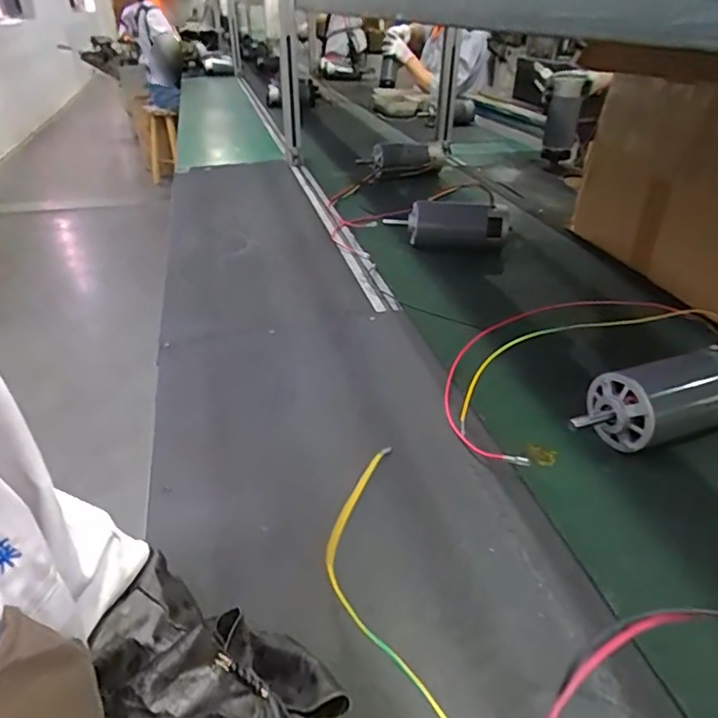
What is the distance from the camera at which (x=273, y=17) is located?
126.2cm

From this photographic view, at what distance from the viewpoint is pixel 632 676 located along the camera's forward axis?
35.3 cm

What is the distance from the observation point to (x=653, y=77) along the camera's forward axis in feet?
2.619

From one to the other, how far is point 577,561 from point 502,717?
0.461 feet

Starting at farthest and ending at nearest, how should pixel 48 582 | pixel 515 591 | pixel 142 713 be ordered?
pixel 515 591 > pixel 142 713 > pixel 48 582

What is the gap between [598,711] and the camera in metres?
0.336

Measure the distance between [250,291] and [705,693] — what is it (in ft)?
2.359

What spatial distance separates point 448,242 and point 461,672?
0.760 meters

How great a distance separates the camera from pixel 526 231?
1096mm

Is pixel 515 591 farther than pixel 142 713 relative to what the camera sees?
Yes

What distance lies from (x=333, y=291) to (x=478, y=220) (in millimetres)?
330

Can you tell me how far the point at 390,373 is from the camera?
62.8cm

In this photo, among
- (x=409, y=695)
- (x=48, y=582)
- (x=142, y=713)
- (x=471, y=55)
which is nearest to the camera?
(x=48, y=582)

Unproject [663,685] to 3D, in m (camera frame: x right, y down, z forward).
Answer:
(0.203, 0.218, 0.351)

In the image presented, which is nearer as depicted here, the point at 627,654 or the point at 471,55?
the point at 627,654

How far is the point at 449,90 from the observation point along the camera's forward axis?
1436 millimetres

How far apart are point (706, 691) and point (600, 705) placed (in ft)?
0.235

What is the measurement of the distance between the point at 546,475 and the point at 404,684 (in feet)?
0.822

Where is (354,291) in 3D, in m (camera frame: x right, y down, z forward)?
(-0.008, -0.106, 0.830)

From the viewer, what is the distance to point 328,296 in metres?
0.813

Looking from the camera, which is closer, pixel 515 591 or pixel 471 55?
pixel 515 591

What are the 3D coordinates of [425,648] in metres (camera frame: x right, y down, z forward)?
(0.047, 0.203, 0.369)

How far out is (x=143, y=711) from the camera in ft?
0.918
